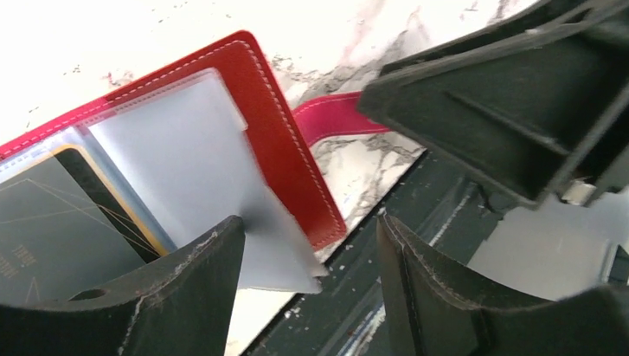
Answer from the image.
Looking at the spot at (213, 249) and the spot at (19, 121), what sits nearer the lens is the spot at (213, 249).
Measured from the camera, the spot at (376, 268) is 26.5 cm away.
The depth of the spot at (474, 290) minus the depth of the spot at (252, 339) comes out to -13.8 cm.
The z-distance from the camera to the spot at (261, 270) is 16.1 cm.
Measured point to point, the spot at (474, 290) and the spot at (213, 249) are 6.9 cm apart.
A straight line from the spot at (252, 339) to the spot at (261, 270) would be 7.3 cm long.
